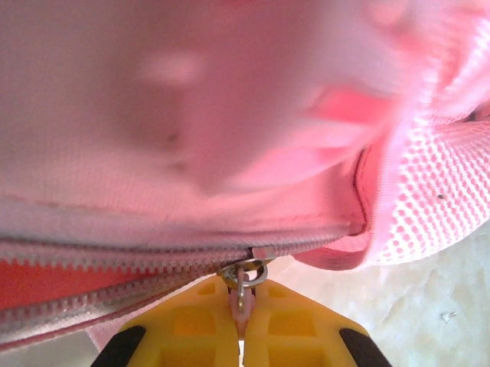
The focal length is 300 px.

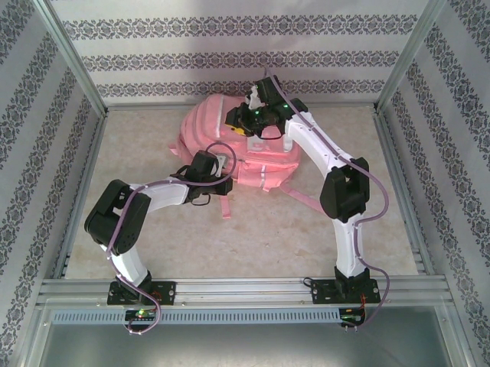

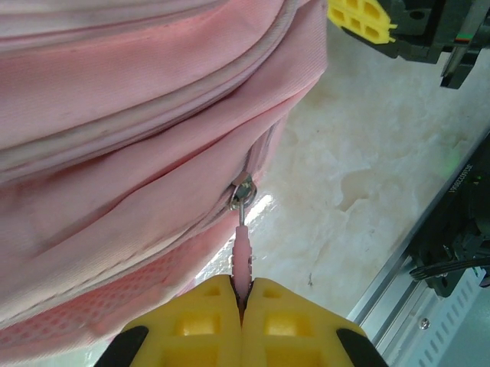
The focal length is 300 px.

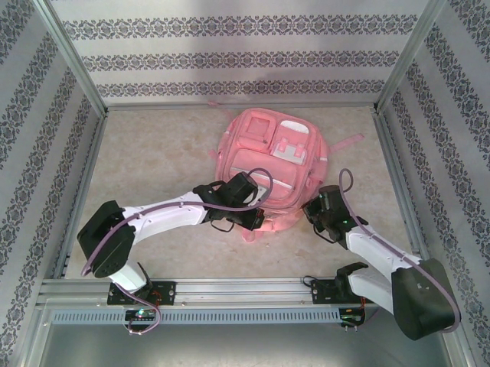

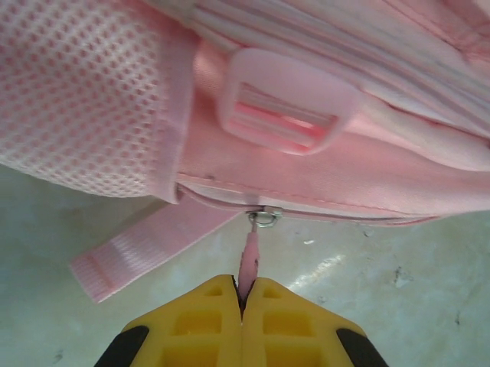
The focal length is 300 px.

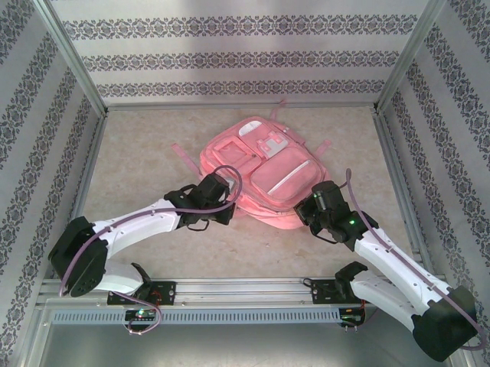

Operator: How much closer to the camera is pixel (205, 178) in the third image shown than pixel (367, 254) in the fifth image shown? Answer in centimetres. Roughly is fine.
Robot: 9 cm.
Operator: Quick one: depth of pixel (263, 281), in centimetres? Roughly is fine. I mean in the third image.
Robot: Approximately 9 cm.
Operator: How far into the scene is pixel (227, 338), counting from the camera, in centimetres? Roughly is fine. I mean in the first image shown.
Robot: Approximately 6 cm.
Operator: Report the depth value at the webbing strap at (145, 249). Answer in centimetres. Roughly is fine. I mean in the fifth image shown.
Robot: Approximately 17 cm.
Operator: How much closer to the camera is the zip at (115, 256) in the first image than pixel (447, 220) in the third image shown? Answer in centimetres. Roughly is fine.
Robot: 21 cm.
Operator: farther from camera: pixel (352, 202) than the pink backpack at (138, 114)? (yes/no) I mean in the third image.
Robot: Yes.
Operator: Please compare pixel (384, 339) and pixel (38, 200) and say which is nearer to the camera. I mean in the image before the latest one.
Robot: Pixel (38, 200).
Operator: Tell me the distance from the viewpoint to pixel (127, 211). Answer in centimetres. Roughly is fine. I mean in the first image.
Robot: Approximately 7 cm.
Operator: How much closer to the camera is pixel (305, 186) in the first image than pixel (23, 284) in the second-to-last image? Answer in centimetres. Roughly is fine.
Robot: 6 cm.
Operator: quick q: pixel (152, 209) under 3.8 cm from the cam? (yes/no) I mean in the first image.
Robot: No.
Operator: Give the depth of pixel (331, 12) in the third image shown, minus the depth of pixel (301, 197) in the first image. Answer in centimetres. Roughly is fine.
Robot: 9 cm.
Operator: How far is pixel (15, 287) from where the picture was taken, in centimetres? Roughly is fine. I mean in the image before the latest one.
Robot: Approximately 15 cm.
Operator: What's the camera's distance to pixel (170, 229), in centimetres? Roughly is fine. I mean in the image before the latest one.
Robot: Approximately 17 cm.
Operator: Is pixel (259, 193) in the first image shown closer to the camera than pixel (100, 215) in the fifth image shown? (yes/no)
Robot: Yes.
